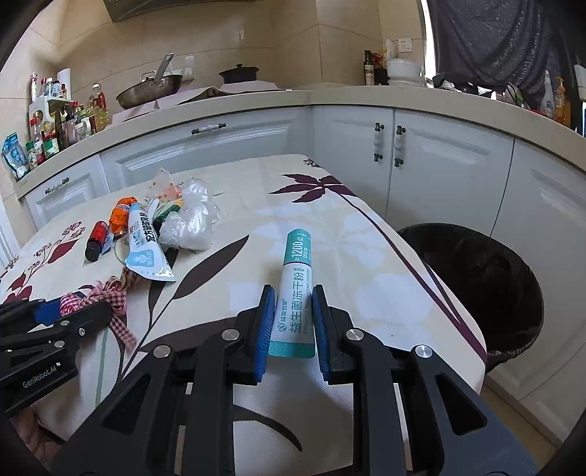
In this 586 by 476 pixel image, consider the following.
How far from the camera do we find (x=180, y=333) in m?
0.120

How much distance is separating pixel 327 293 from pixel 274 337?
0.053 meters

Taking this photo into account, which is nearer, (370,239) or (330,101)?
(370,239)

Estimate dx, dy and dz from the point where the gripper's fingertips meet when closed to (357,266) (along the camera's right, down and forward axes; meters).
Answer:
(0.046, -0.014, 0.036)

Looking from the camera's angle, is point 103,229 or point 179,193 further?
point 179,193

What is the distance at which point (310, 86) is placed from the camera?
90.6cm

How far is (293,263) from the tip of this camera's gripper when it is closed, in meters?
0.022

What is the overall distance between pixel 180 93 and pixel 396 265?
891 millimetres

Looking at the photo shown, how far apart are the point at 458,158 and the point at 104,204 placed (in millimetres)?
819

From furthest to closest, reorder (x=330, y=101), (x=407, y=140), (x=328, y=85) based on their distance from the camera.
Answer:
(x=328, y=85)
(x=330, y=101)
(x=407, y=140)

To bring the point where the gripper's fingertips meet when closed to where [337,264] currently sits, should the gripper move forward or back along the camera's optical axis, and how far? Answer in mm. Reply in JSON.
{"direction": "forward", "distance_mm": 41}

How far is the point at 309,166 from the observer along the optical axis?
1.317ft

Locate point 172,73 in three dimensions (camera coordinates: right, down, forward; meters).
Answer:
(-0.630, -0.843, 0.810)

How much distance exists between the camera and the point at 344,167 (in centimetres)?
78.6

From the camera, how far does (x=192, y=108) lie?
58.8 centimetres

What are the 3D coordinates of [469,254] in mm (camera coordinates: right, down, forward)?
(318, 32, 320)

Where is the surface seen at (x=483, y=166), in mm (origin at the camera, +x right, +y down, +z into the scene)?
(420, -156, 354)

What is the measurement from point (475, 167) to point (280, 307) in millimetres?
529

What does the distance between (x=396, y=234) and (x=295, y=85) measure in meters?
1.133

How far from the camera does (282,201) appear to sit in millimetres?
273

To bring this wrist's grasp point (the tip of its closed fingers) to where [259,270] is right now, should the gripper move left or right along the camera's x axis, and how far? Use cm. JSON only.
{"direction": "left", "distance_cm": 2.8}

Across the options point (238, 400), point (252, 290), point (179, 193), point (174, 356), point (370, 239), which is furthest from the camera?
point (179, 193)

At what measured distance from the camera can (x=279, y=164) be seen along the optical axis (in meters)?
0.427

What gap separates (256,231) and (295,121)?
742 mm

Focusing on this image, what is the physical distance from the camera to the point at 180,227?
18.1 centimetres

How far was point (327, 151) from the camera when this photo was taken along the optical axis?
2.742 feet

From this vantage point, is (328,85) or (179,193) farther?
(328,85)
